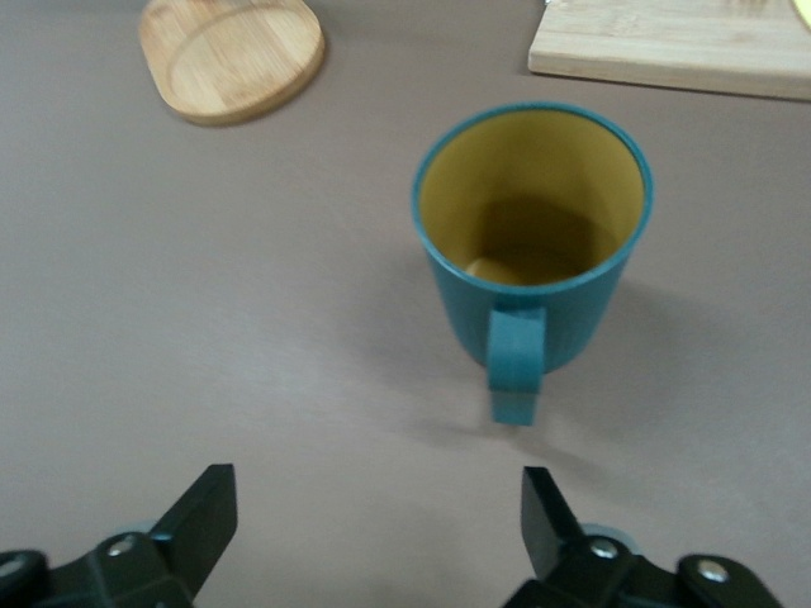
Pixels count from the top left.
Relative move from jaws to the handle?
right 2 inches / up 2 inches / forward 0 inches
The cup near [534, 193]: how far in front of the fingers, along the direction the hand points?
3 inches
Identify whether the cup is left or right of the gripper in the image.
right
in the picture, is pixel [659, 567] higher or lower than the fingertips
lower
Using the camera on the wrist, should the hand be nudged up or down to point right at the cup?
up
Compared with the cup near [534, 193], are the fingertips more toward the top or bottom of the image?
bottom
